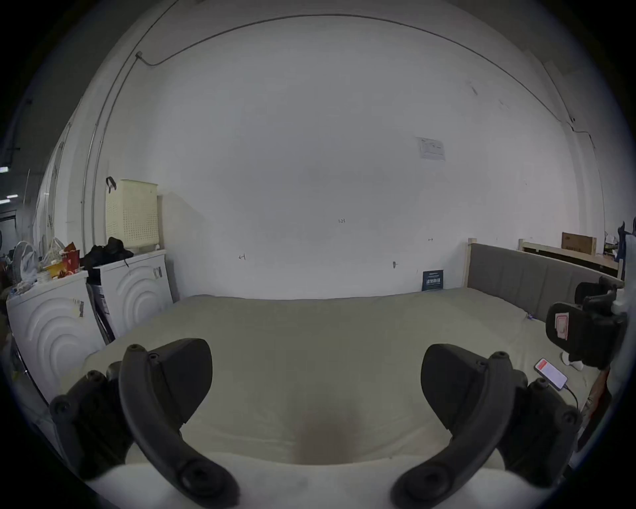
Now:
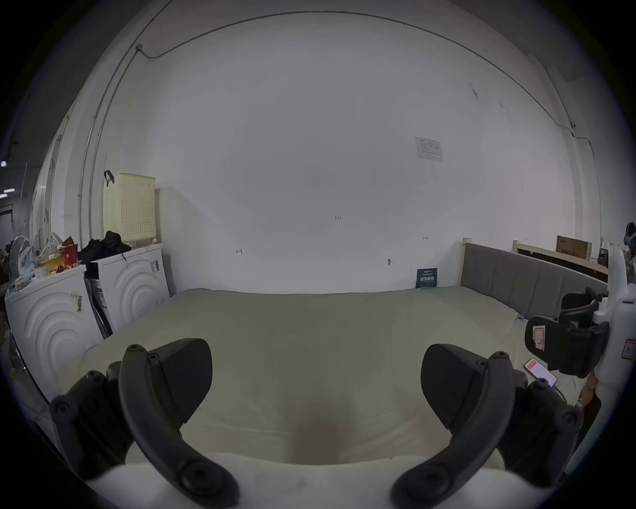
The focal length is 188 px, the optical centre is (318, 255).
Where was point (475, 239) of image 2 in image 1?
[480, 239]
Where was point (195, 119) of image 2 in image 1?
[197, 126]
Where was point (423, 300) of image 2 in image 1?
[429, 303]
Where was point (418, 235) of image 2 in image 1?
[423, 237]
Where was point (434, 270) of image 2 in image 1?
[440, 272]
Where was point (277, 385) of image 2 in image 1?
[280, 392]
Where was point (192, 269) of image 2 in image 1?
[196, 275]
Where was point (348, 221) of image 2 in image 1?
[352, 224]
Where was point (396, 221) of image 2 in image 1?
[400, 223]
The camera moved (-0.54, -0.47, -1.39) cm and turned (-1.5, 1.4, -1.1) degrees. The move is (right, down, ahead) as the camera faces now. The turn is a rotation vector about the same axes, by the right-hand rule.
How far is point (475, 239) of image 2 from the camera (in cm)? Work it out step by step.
In image 1: (480, 239)
Lens distortion: too large to triangulate
Estimated depth ≈ 114.2 cm
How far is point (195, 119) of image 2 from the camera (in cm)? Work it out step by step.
In image 1: (197, 126)
Lens distortion: too large to triangulate
Estimated depth ≈ 97.3 cm
